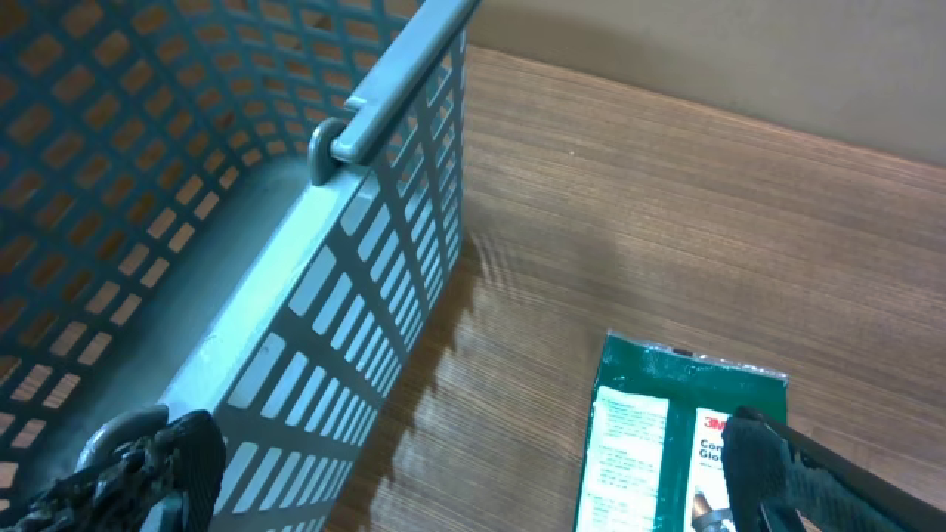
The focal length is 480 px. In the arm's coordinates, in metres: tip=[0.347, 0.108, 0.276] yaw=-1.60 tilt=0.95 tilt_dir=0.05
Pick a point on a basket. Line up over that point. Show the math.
Basket: pixel (231, 149)
Spot straight below the gripper: (510, 499)
Offset right in the picture ≈ -0.247 m
Offset up in the picture ≈ 0.284 m
Picture right, in the arm's axes = (cos(yaw), sin(yaw)) = (cos(-1.60), sin(-1.60)) = (-0.029, -1.000)
Picture up, in the arm's axes = (-sin(yaw), cos(yaw)) = (1.000, -0.029)
Move = offset right × picture right + offset up × picture up = -0.247 × (-0.029, -1.000) + 0.284 × (1.000, -0.029) = (0.291, 0.239) m
Target = tip + move = (0.347, 0.108) + (0.291, 0.239) = (0.638, 0.347) m
Length of the move = √(0.291² + 0.239²) = 0.377 m
Already lined up (within 0.02 m)? 0.377 ≥ 0.02, so no
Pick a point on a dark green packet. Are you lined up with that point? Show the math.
Dark green packet: pixel (668, 396)
Spot straight below the gripper: (510, 499)
Offset right in the picture ≈ 0.122 m
Offset up in the picture ≈ 0.071 m
Picture right, in the arm's axes = (cos(yaw), sin(yaw)) = (cos(-1.60), sin(-1.60)) = (-0.029, -1.000)
Picture up, in the arm's axes = (-sin(yaw), cos(yaw)) = (1.000, -0.029)
Move = offset right × picture right + offset up × picture up = 0.122 × (-0.029, -1.000) + 0.071 × (1.000, -0.029) = (0.067, -0.124) m
Target = tip + move = (0.347, 0.108) + (0.067, -0.124) = (0.414, -0.016) m
Length of the move = √(0.067² + (-0.124)²) = 0.141 m
Lined up (within 0.02 m)? 0.141 ≥ 0.02, so no
